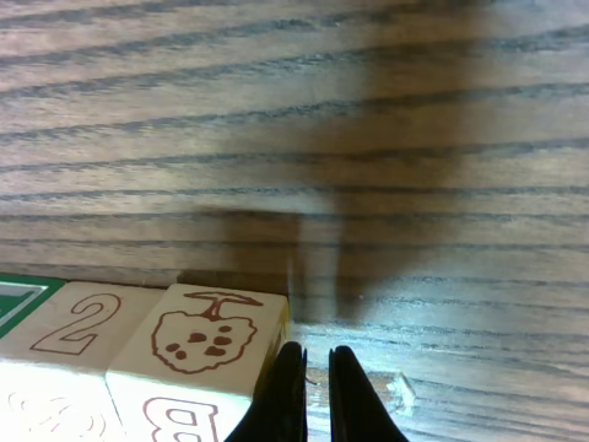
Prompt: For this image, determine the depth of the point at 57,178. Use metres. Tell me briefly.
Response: Estimated at 0.099 m.

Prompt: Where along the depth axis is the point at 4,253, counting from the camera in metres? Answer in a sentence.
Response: It's roughly 0.116 m from the lens.

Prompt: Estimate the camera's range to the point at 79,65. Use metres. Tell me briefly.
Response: Looks like 0.084 m.

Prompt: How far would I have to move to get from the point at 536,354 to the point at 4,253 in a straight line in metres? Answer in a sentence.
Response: My estimate is 0.144 m.

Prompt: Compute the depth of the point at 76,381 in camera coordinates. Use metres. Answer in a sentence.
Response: It's about 0.088 m away.

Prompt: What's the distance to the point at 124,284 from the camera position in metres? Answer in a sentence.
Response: Its depth is about 0.112 m.

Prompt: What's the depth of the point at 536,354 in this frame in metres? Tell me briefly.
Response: 0.094 m.

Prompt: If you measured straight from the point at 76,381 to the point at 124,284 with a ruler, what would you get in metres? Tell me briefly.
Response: Best guess: 0.029 m.

